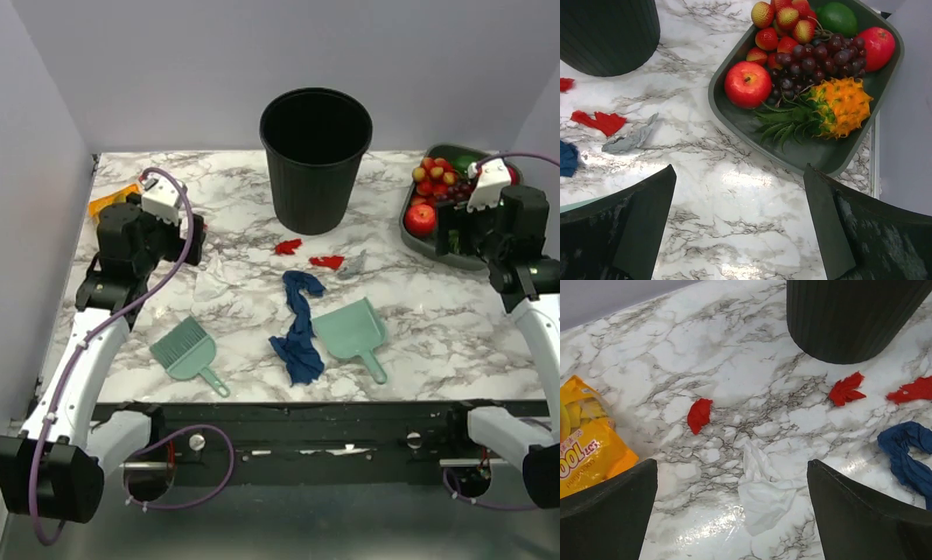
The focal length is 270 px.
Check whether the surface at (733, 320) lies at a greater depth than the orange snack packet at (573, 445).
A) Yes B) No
A
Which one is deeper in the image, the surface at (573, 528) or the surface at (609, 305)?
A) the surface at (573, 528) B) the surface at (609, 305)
B
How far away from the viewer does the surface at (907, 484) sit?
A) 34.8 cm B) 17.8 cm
A
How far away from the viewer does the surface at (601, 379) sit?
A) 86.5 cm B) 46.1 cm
B
